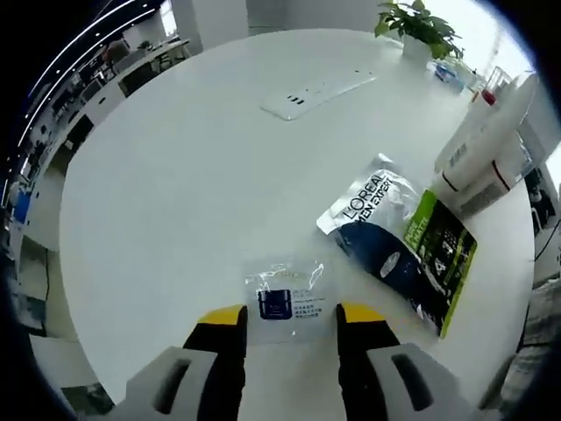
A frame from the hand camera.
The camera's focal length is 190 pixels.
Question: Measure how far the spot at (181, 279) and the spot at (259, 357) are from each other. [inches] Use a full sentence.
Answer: Measured in 3D, the distance from the spot at (181, 279) to the spot at (259, 357) is 3in.

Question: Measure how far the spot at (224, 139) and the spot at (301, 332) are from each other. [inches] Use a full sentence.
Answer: Measured in 3D, the distance from the spot at (224, 139) to the spot at (301, 332) is 8in.

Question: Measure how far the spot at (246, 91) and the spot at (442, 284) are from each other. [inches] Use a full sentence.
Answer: Measured in 3D, the distance from the spot at (246, 91) to the spot at (442, 284) is 14in.

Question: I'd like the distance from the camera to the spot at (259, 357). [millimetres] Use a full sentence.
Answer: Relative to the camera, the spot at (259, 357) sits at a depth of 110mm.

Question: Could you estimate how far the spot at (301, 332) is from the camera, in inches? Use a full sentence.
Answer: Relative to the camera, the spot at (301, 332) sits at a depth of 5in.

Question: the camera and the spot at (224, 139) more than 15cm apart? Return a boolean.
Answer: true

